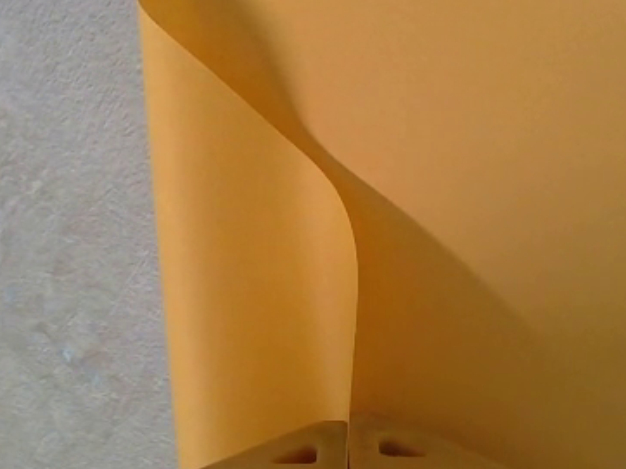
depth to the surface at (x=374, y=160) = 89 millimeters
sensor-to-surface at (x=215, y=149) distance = 99 millimeters
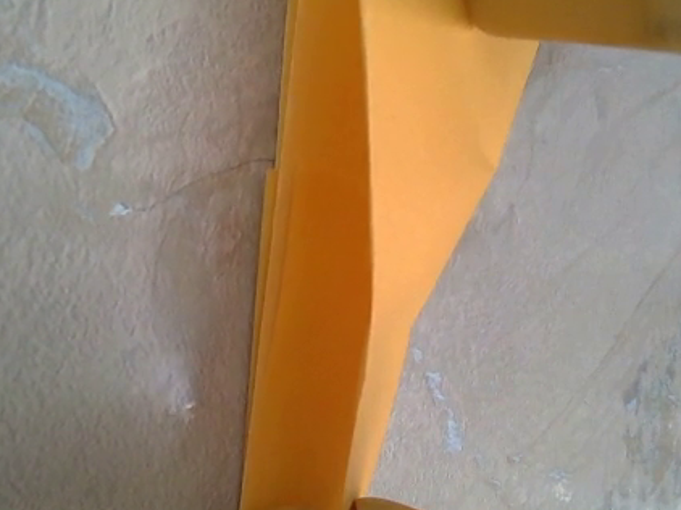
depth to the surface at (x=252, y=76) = 88 millimeters
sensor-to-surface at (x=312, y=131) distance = 91 millimeters
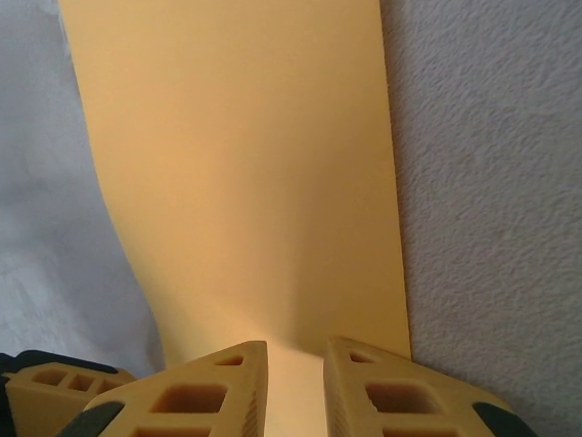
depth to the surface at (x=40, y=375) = 159 millimeters
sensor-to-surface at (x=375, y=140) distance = 67 millimeters
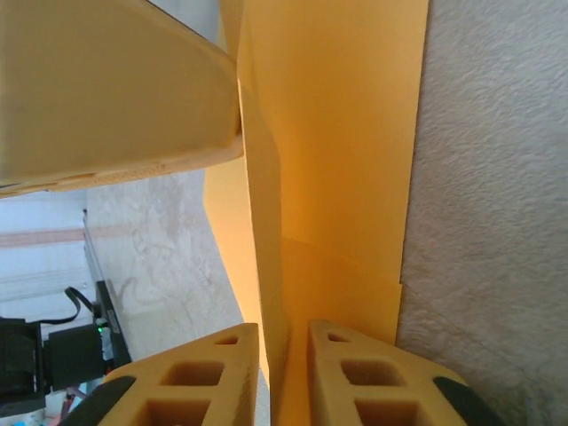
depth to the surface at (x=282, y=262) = 105 millimeters
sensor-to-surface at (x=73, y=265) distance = 665 millimeters
